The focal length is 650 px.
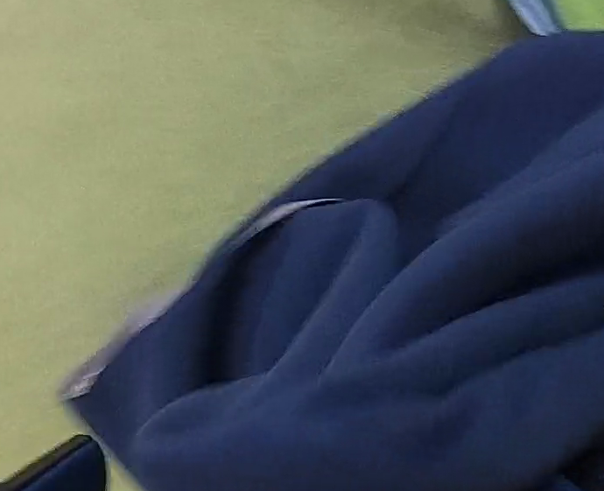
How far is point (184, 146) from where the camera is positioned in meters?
0.300

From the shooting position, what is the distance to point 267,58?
28.3 cm

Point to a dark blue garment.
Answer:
[483, 299]

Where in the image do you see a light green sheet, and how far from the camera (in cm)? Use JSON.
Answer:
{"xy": [45, 72], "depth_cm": 29.9}

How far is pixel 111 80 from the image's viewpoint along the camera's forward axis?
29.6 cm

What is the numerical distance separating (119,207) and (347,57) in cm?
13.0

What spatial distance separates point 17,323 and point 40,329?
15mm

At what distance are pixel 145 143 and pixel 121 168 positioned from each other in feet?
0.058

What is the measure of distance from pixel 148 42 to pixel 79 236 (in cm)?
10.3

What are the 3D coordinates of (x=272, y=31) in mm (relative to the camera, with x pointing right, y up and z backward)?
(-13, 95, -279)

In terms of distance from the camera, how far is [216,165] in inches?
11.78

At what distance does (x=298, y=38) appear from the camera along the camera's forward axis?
278mm

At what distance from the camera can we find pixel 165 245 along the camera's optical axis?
1.027 ft

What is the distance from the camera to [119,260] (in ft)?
1.045

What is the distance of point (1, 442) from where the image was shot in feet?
1.185

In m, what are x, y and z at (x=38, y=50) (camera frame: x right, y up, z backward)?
(-0.130, 0.098, -0.297)
